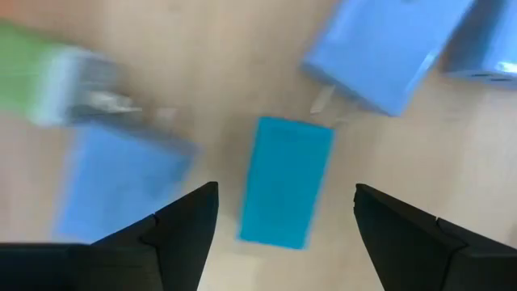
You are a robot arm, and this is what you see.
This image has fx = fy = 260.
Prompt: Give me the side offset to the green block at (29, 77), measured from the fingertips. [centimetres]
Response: 9.4 to the left

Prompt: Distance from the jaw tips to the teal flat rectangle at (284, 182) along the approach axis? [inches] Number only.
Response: 0.4

